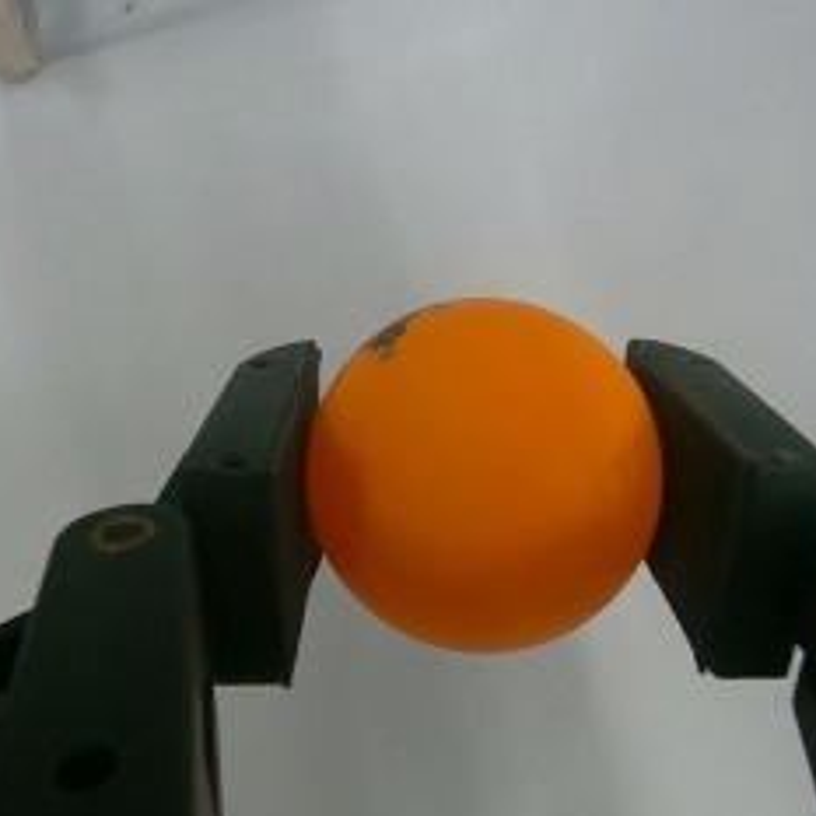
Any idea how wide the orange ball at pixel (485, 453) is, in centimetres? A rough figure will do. The physical width of the orange ball at pixel (485, 453) comes out to 4 centimetres.
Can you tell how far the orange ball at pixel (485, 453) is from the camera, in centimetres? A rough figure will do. From the lens, the orange ball at pixel (485, 453) is about 8 centimetres away.
